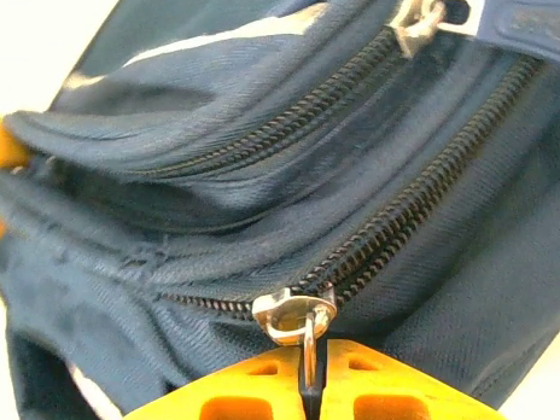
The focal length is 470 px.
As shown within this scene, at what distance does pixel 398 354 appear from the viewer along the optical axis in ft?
0.330

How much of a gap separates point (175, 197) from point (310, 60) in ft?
0.139

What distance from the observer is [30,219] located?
122 mm

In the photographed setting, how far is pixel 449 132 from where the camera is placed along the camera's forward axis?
89 millimetres

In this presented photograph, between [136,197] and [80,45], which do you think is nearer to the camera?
[136,197]

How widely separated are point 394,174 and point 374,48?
2.4 cm

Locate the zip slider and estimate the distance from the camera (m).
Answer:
[293, 314], 0.085 m

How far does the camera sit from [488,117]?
3.52 inches

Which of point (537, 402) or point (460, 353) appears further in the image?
point (537, 402)

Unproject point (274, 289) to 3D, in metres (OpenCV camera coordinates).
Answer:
(-0.001, 0.014, 0.086)

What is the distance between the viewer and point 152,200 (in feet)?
0.364

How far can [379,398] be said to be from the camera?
0.072 meters

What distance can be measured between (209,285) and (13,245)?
7.2cm

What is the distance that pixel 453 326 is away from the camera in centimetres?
9.9

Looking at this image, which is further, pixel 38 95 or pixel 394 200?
pixel 38 95

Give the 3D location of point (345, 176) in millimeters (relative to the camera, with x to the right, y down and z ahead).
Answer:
(13, -7, 92)

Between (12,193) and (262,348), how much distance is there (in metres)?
0.079

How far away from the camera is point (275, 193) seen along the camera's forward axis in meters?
0.094
